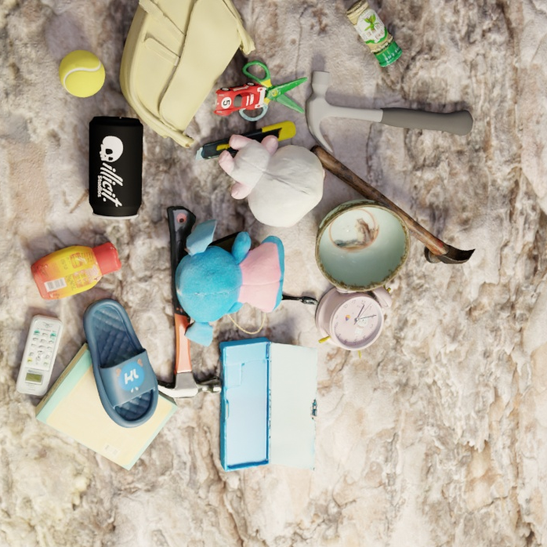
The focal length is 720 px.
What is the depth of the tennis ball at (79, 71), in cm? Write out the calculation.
Edges: (81, 49), (82, 98)
Physical size across the line of sight ≈ 7.0 cm
Size in pixels = √((82 - 81)² + (98 - 49)²) = 49 px
Distance from the camera = focal length × physical size / size in pixels = 720 × 7.0 / 49 = 102.9 cm
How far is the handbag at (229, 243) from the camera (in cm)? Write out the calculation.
Edges: (215, 239), (254, 334)
Physical size across the line of sight ≈ 17.5 cm
Size in pixels = √((254 - 215)² + (334 - 239)²) = 103 px
Distance from the camera = focal length × physical size / size in pixels = 720 × 17.5 / 103 = 122.3 cm
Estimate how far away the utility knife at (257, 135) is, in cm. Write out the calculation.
Edges: (196, 155), (295, 127)
Physical size across the line of sight ≈ 16.7 cm
Size in pixels = √((295 - 196)² + (155 - 127)²) = 103 px
Distance from the camera = focal length × physical size / size in pixels = 720 × 16.7 / 103 = 116.7 cm
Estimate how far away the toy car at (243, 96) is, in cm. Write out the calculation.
Edges: (215, 103), (264, 95)
Physical size across the line of sight ≈ 7.7 cm
Size in pixels = √((264 - 215)² + (103 - 95)²) = 50 px
Distance from the camera = focal length × physical size / size in pixels = 720 × 7.7 / 50 = 110.9 cm
